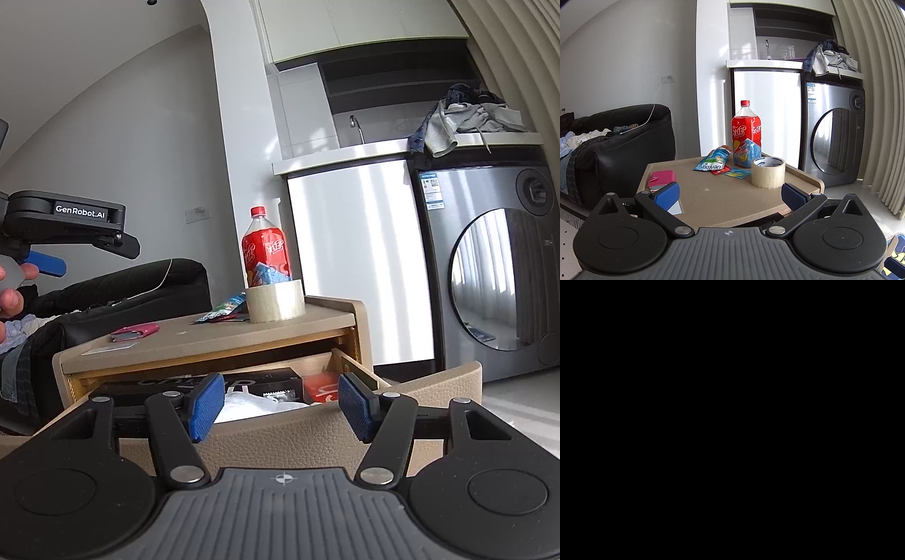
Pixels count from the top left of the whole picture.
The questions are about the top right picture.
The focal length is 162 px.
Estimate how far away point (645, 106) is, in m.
1.364
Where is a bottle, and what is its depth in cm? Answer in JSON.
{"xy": [746, 138], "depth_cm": 48.1}
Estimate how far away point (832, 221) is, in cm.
5.4
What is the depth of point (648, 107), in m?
1.332
